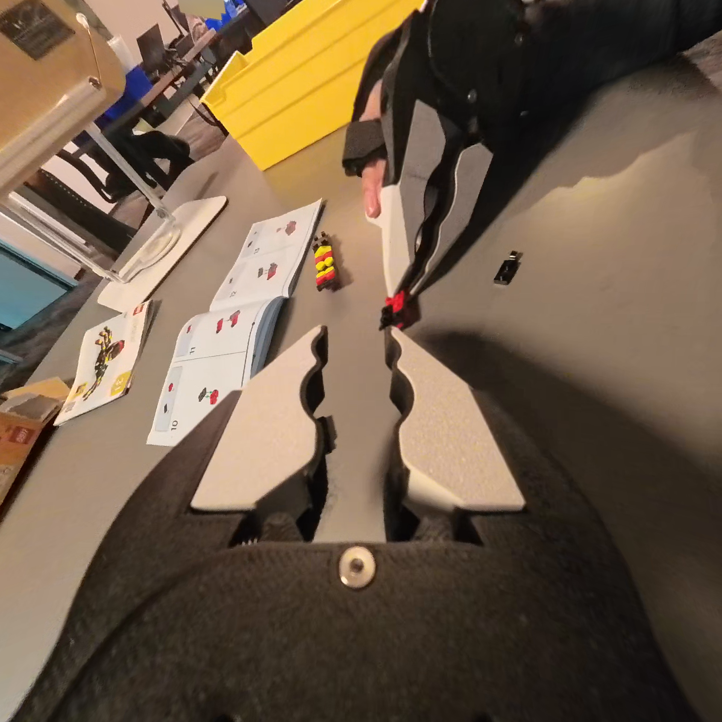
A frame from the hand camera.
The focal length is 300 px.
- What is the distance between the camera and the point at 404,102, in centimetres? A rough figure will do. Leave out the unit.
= 15
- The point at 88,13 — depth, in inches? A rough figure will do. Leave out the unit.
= 184
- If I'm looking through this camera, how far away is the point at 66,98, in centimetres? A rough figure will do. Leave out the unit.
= 34
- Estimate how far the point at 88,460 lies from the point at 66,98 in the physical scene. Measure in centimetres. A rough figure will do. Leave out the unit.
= 40
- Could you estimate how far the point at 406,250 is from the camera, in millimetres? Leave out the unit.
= 183
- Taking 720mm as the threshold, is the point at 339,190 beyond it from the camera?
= nope
